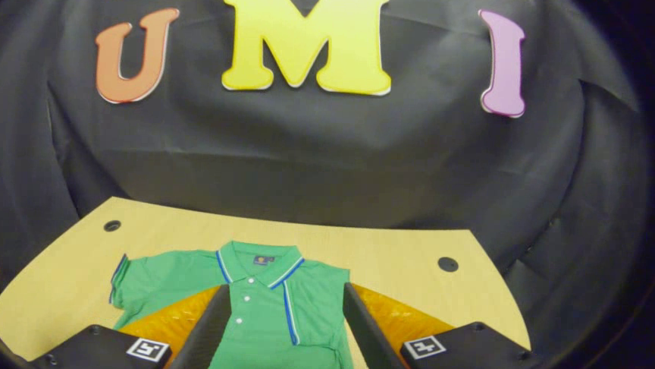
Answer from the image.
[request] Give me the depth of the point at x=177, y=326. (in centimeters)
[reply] 7.9 centimeters.
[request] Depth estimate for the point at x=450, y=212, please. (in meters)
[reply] 0.603 meters.
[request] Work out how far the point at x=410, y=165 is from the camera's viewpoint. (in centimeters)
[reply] 53.5 centimeters.
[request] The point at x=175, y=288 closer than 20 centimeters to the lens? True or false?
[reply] False.
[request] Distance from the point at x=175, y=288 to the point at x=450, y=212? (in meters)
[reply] 0.672 meters.
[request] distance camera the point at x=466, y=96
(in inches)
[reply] 17.8 inches.
